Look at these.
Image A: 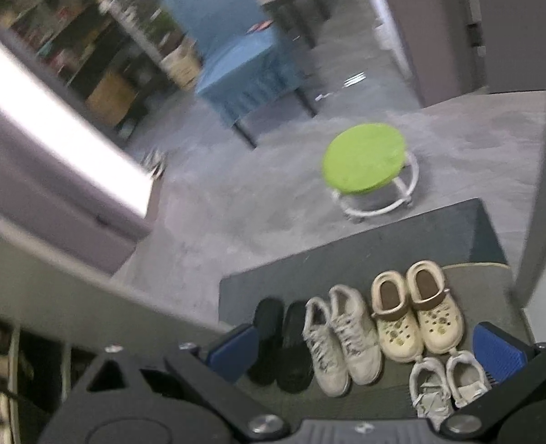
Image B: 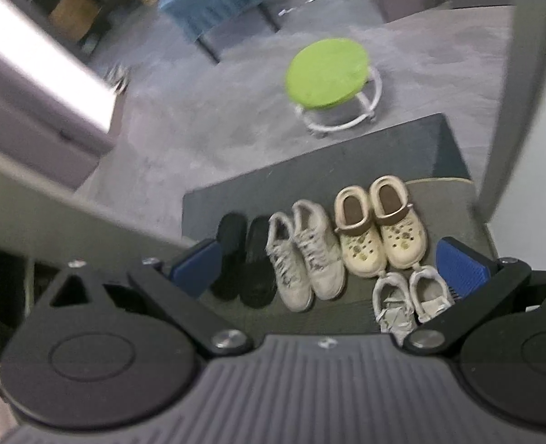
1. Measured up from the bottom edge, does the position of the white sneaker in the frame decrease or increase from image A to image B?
increase
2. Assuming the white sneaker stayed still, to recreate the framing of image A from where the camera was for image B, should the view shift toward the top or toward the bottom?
toward the top
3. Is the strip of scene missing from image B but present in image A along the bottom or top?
top
